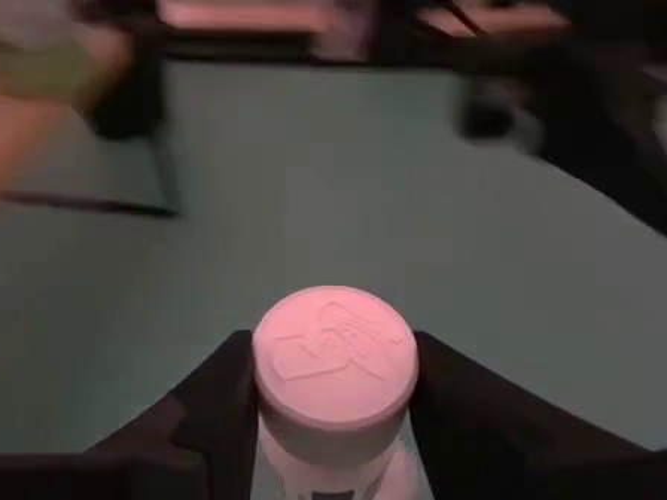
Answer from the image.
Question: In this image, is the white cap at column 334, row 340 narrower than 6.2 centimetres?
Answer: Yes.

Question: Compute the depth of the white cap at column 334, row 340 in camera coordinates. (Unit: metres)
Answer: Roughly 0.090 metres from the viewpoint.

